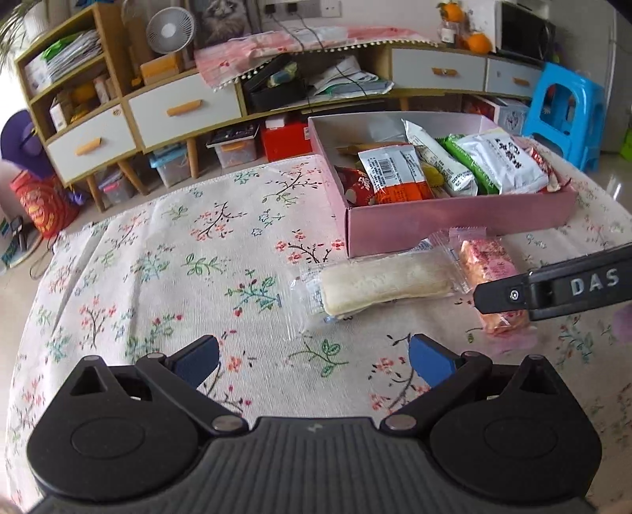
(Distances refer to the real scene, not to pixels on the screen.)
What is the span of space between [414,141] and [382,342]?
0.726ft

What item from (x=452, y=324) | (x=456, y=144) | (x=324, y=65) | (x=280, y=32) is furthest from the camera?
(x=324, y=65)

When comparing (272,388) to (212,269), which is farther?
(212,269)

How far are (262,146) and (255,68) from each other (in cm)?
32.5

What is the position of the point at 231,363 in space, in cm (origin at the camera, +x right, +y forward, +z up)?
(-5.1, 17.0, -5.8)

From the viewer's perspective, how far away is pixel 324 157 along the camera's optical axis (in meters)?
0.239

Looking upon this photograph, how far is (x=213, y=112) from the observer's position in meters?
0.838

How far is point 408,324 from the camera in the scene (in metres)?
0.176

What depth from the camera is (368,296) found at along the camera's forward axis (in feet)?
0.577

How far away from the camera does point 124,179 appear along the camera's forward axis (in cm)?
93.4

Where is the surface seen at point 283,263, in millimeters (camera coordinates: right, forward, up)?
(-23, 222, 4)

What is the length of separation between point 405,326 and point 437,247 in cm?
6.3

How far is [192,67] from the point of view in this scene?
746 millimetres

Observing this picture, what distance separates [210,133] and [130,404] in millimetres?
1065

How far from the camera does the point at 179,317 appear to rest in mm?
197

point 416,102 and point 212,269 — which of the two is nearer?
point 212,269

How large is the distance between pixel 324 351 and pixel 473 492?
137mm

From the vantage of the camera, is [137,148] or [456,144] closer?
[456,144]

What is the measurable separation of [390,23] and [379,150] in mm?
1194

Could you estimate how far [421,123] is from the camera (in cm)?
33.0

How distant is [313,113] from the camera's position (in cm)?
93.3

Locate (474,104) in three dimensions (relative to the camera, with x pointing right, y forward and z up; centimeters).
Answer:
(80.6, 114.1, 82.3)

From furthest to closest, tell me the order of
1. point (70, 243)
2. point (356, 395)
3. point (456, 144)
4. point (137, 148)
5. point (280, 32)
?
1. point (137, 148)
2. point (280, 32)
3. point (70, 243)
4. point (456, 144)
5. point (356, 395)
